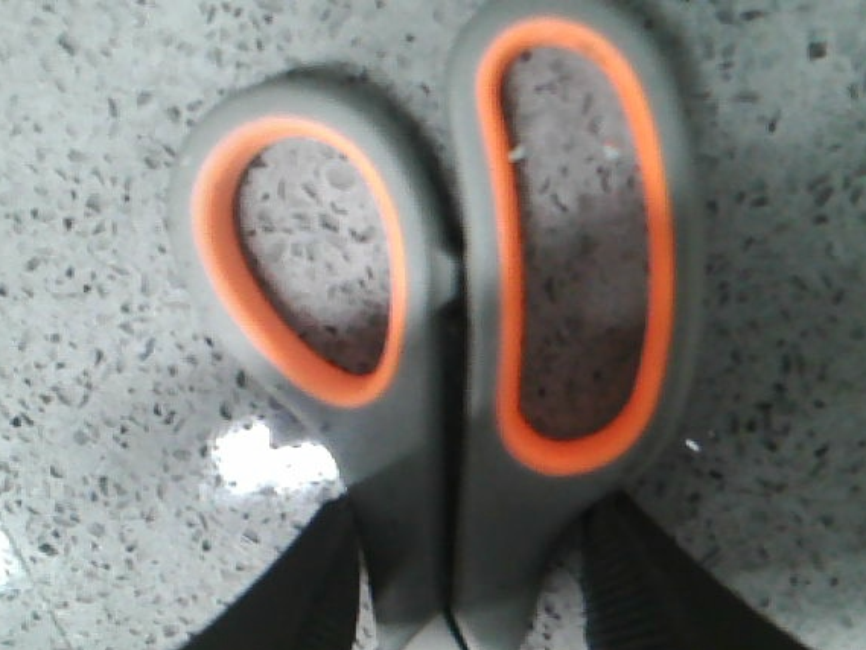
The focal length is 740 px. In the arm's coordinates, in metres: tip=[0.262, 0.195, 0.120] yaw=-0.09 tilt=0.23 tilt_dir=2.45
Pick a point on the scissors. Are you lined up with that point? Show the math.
Scissors: at (460, 503)
Spot straight below the gripper: (482, 552)
Error right in the picture: about -0.004 m
Error up in the picture: about 0.008 m
Picture right, in the arm's axes = (cos(yaw), sin(yaw)) = (cos(-0.09), sin(-0.09)) = (0.996, -0.090)
Picture up, in the arm's axes = (-sin(yaw), cos(yaw)) = (0.090, 0.996)
Move = error right * picture right + error up * picture up = -0.004 * (0.996, -0.090) + 0.008 * (0.090, 0.996) = (-0.003, 0.008) m
Target = tip + move = (0.262, 0.195) + (-0.003, 0.008) = (0.259, 0.203) m
Length of the move = sqrt((-0.003)^2 + 0.008^2) = 0.009 m
Lined up (within 0.02 m)? 0.009 < 0.02, so yes
